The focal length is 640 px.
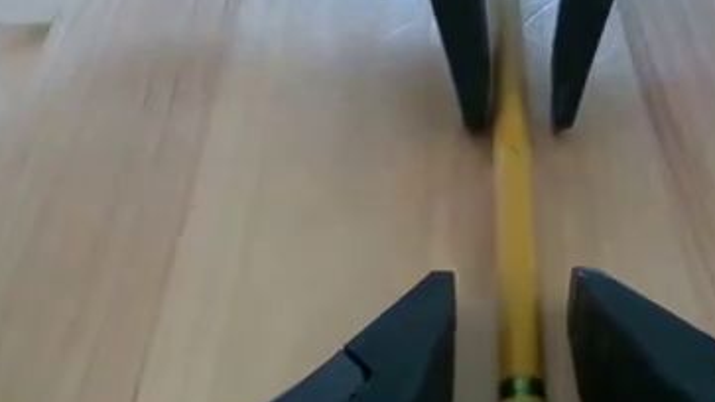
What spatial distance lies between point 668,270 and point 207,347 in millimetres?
87

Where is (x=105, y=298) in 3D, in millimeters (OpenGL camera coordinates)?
(-47, -18, -126)

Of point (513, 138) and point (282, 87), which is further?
point (282, 87)

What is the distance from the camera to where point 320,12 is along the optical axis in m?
0.164

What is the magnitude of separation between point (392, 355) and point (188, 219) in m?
0.072

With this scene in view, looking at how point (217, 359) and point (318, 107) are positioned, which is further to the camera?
point (318, 107)

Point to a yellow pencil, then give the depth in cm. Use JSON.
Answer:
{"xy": [511, 221], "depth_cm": 11.8}

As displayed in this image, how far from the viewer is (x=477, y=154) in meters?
0.137

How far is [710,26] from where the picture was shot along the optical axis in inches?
5.90

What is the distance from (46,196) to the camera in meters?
0.141

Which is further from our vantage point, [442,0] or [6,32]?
[6,32]

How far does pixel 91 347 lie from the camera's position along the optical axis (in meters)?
0.121

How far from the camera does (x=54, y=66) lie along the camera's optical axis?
0.534ft

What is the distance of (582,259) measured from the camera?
12.1cm

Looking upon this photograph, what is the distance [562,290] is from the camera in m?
0.118

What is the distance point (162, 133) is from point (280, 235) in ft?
0.131

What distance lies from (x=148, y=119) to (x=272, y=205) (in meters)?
0.039

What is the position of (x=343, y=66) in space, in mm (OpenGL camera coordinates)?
(-3, 32, -154)
